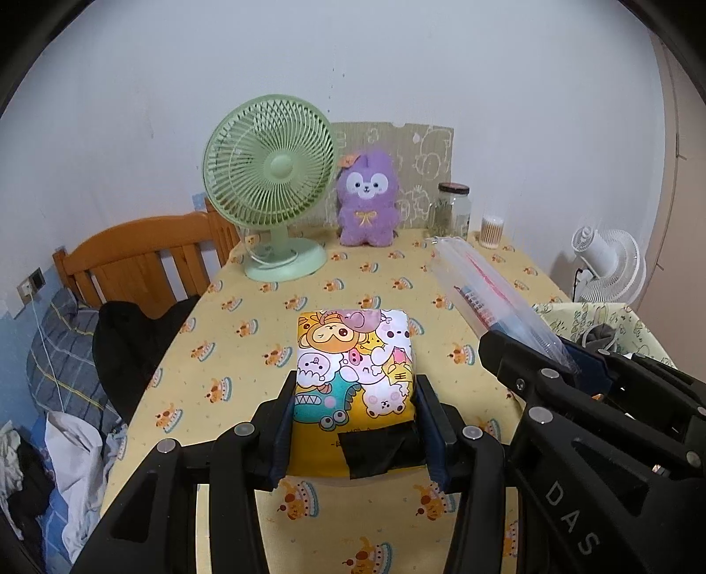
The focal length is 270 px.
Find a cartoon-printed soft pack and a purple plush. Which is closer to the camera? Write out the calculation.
Cartoon-printed soft pack: at (354, 357), depth ≈ 10.9 cm
Purple plush: at (366, 186), depth ≈ 54.0 cm
Compare the depths: 10.9 < 54.0
Closer: cartoon-printed soft pack
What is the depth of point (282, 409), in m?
0.087
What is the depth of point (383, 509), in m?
0.181
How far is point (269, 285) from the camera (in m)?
0.475
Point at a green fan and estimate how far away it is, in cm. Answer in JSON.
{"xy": [270, 156], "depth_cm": 31.9}
